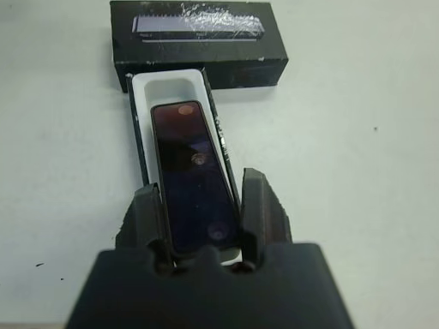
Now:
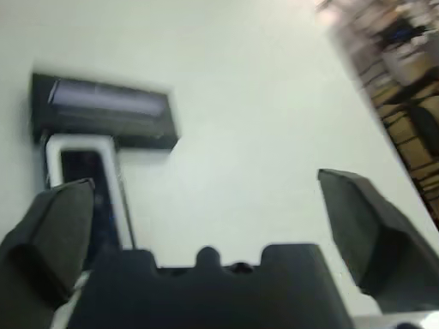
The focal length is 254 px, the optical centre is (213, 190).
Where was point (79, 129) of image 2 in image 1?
[166, 62]
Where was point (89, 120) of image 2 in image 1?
[176, 49]
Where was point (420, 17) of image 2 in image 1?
out of view
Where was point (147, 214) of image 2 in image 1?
[249, 164]
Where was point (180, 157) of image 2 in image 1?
[287, 92]
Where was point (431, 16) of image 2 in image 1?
out of view
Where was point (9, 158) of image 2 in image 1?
[101, 104]
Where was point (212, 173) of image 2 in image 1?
[331, 109]
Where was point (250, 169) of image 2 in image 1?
[387, 101]
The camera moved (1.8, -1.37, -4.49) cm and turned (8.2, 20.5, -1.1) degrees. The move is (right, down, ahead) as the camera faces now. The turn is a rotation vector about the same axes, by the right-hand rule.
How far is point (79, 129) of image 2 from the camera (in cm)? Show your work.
In image 1: (166, 62)
Lens distortion: small
Corrected for the turn = (166, 62) rotated by (-8.2, -20.5, 1.1) degrees = (70, 89)
Disparity in y = 89 - 129 = -40 px
Pixels from centre = 89 - 190 = -101 px
Depth = (focal length * move down - pixels from centre * move ahead) / disparity = (254 * (-1.37) - (-101) * (-4.49)) / (-40) = (-347.98 - 453.49) / (-40) = -801.47 / (-40) = 20.0 cm
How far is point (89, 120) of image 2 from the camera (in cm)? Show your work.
In image 1: (176, 49)
Lens distortion: small
Corrected for the turn = (176, 49) rotated by (-8.2, -20.5, 1.1) degrees = (83, 78)
Disparity in y = 78 - 120 = -42 px
Pixels from centre = 78 - 190 = -112 px
Depth = (focal length * move down - pixels from centre * move ahead) / disparity = (254 * (-1.37) - (-112) * (-4.49)) / (-42) = (-347.98 - 502.88) / (-42) = -850.86 / (-42) = 20.3 cm
